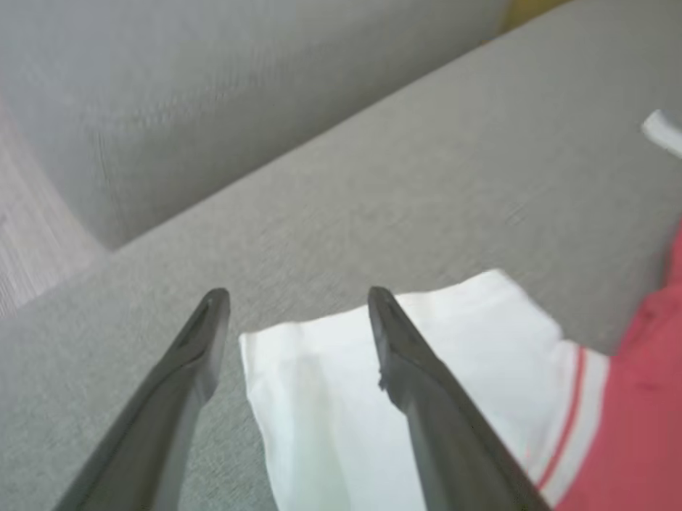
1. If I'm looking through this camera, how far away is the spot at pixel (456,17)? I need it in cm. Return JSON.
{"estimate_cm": 41.1}
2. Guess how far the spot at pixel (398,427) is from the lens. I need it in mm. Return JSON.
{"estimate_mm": 146}
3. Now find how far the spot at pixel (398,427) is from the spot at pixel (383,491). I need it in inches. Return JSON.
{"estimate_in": 1.0}
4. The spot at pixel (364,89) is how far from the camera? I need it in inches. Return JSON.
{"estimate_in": 14.4}
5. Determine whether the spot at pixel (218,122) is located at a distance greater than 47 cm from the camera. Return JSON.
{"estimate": false}
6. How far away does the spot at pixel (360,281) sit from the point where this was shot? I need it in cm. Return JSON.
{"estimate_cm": 18.0}
